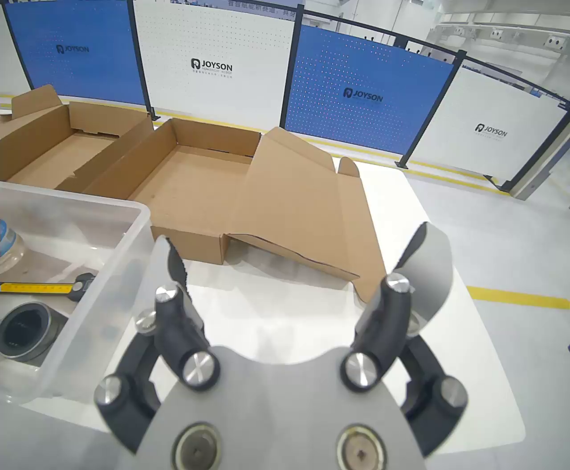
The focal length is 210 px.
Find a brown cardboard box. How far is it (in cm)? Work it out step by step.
Pixel: (286, 201)
Edge pixels: (113, 164), (373, 226)
Size in pixels = √((373 − 113)² + (226 − 164)²) = 267 px
True size ≈ 48.1 cm
Distance = focal length × true size / size in pixels = 210 × 48.1 / 267 = 37.8 cm
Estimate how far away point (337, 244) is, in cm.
33.6
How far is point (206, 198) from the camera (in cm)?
40.8
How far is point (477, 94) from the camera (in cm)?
188.1
